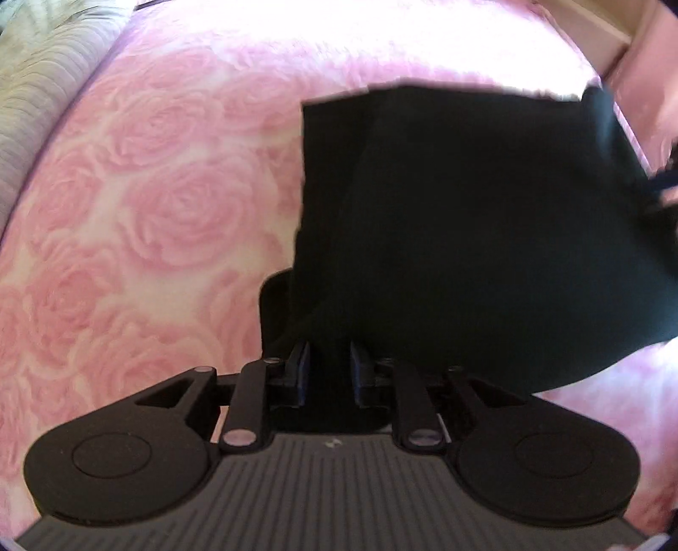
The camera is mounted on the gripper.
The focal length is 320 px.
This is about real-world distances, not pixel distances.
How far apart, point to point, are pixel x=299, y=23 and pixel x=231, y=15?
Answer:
About 13.4 centimeters.
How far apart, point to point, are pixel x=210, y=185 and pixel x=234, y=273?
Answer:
About 8.0 centimeters.
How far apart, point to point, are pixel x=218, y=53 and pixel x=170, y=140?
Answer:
About 15.3 centimeters.
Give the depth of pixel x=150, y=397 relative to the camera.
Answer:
About 7.1 centimeters.
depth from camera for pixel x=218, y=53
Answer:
About 29.6 centimeters.
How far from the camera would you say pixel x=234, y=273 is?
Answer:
About 20.4 centimeters.
